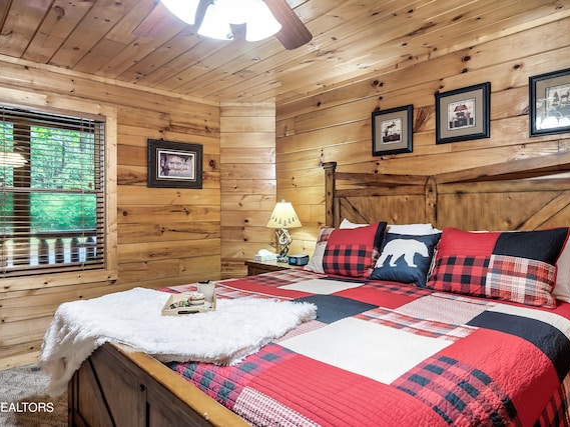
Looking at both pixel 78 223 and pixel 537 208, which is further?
pixel 78 223

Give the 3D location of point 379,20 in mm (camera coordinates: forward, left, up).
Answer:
(2331, -566, 1160)

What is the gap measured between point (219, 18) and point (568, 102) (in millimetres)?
1975

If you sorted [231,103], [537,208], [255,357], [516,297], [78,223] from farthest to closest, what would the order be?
[231,103] → [78,223] → [537,208] → [516,297] → [255,357]

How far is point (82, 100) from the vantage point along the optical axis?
321 cm

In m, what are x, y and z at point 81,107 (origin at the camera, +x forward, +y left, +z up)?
(3.19, 1.67, 0.87)

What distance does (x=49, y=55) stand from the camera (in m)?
2.85

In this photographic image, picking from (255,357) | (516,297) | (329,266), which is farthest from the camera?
(329,266)

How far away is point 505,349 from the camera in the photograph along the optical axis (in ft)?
4.23

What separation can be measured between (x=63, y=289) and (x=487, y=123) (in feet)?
11.1

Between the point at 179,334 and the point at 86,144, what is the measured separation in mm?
2503

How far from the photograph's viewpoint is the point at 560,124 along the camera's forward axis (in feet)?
7.34

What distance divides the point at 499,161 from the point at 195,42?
215 cm

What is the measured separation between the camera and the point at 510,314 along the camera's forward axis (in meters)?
1.68

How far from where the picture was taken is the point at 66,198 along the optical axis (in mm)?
3162

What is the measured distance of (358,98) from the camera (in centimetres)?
331

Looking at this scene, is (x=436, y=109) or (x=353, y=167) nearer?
(x=436, y=109)

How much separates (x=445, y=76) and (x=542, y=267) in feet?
5.01

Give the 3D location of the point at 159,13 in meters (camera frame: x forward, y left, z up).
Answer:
(1.74, 0.56, 0.90)

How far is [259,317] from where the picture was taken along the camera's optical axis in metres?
1.53

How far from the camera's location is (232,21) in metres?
1.85

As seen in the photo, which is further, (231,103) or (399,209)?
(231,103)

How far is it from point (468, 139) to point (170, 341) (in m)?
2.30
